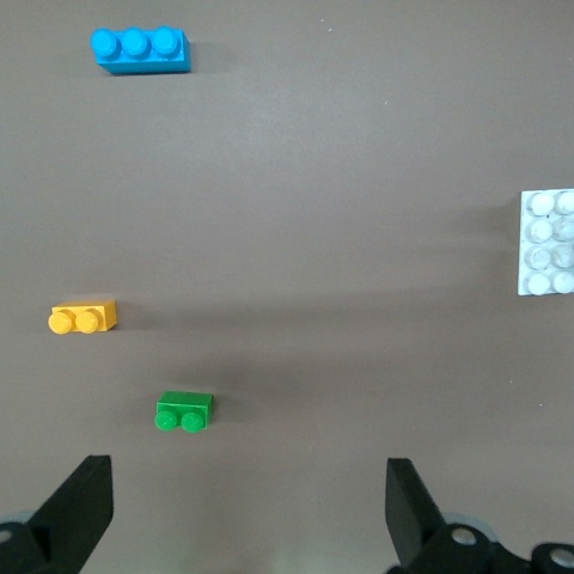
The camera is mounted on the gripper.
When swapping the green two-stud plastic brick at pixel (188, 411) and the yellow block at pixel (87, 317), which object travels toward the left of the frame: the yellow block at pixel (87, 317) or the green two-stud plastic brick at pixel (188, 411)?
The green two-stud plastic brick.
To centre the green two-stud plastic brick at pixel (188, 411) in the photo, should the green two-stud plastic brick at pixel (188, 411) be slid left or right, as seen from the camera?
Right.
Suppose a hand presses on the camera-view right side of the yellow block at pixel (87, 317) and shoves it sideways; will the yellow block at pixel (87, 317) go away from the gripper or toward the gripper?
Away from the gripper.
